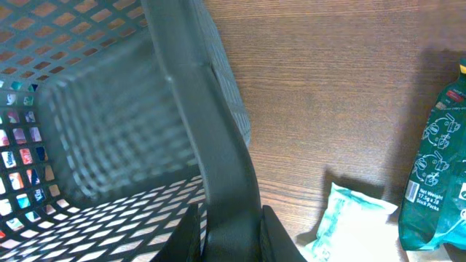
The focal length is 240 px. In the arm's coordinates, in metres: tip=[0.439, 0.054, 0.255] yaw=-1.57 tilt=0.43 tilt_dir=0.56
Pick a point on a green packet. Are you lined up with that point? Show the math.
Green packet: at (432, 215)
Going straight down, the gripper lands at: (230, 216)
Gap right in the image: about 0.178 m
Gap up in the image: about -0.070 m
Image right, in the arm's axes = (cos(yaw), sin(yaw)) = (cos(-1.57), sin(-1.57)) = (0.001, -1.000)
Image up, in the arm's axes = (-sin(yaw), cos(yaw)) = (1.000, 0.001)
Move = gap right * image right + gap up * image up = 0.178 * (0.001, -1.000) + (-0.070) * (1.000, 0.001) = (-0.070, -0.178) m
Target = tip + move = (0.439, 0.054) + (-0.070, -0.178) = (0.369, -0.124) m
Distance to move = sqrt((-0.070)^2 + (-0.178)^2) = 0.191 m
Lined up (within 0.02 m)? 0.191 >= 0.02, so no
